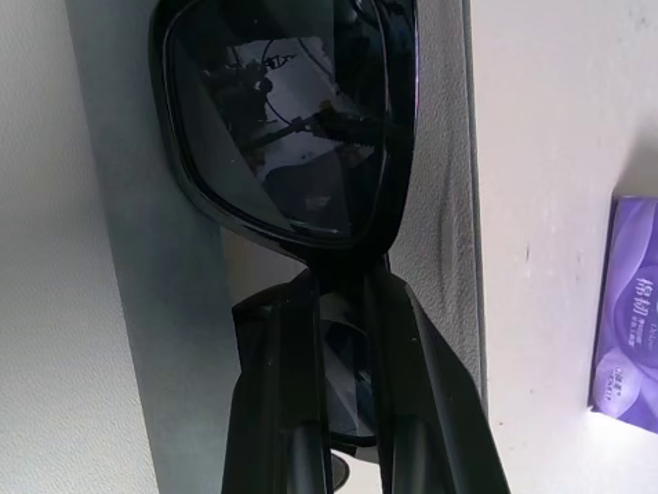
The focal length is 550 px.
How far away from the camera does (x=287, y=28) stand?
11.0 cm

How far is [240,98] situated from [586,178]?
0.227 metres

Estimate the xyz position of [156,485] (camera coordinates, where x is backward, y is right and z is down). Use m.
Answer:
(-0.162, -0.053, 0.073)

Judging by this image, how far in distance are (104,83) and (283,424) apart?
95 mm

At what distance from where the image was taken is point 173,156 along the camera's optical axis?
12.3 cm

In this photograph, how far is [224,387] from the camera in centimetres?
14.7

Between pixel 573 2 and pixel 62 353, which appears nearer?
pixel 62 353

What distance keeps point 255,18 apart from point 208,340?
8.1 centimetres

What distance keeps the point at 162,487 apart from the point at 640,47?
318 millimetres

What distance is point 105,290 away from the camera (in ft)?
0.486

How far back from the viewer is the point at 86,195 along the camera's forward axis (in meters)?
0.143

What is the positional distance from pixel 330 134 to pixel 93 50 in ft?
0.209

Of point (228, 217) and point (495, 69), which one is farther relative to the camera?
point (495, 69)

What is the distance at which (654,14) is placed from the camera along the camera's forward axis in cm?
30.8

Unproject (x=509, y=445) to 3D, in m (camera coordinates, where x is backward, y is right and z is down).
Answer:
(-0.267, 0.088, 0.097)

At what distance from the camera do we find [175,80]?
0.378ft

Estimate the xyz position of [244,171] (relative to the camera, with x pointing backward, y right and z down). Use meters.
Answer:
(-0.119, -0.019, -0.016)

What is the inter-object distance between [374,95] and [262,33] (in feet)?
0.086

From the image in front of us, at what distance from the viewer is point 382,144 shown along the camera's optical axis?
113 millimetres

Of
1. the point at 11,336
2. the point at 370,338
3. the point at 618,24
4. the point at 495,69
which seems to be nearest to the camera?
the point at 370,338

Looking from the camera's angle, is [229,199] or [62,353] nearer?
[229,199]

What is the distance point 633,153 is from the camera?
12.16 inches

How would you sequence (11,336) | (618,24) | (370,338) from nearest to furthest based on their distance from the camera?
(370,338), (11,336), (618,24)
